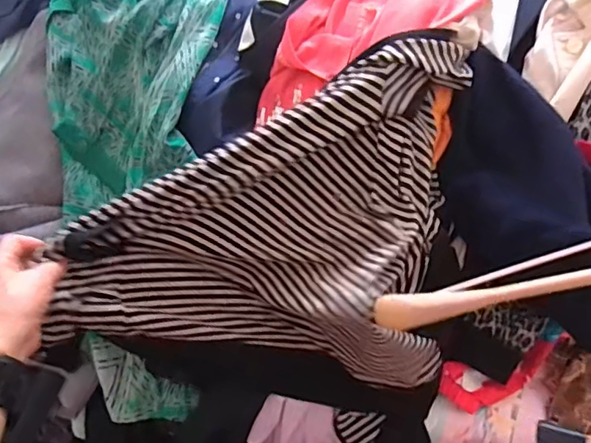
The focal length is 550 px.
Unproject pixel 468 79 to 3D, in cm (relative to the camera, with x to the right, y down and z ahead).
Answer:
(20.4, -16.7, 64.1)

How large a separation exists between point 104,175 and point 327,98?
31.9cm

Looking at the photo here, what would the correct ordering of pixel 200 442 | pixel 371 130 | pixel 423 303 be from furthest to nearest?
1. pixel 200 442
2. pixel 371 130
3. pixel 423 303

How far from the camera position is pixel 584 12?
2.110 feet

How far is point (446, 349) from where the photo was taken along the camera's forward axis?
67.8cm

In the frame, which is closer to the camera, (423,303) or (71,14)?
(423,303)

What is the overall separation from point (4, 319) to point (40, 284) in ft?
0.142

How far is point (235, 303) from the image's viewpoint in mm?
630

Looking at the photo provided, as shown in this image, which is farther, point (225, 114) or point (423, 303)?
point (225, 114)

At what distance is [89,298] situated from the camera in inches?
20.59

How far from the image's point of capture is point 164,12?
27.02 inches

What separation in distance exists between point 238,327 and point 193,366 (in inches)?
3.50

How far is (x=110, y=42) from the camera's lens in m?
0.697

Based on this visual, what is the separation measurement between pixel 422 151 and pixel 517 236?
14.6 cm

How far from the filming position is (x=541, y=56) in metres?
0.657

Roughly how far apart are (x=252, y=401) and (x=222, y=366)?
55 mm

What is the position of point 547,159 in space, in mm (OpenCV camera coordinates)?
(277, -69, 599)

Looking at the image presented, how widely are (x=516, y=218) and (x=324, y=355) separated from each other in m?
0.277

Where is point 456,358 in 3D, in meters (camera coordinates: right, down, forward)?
(0.199, 0.169, 0.677)

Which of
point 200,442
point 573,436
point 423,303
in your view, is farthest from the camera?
point 200,442

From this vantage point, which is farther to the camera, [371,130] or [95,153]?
[95,153]

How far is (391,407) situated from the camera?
685 millimetres

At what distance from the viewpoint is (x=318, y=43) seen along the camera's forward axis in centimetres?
65.2
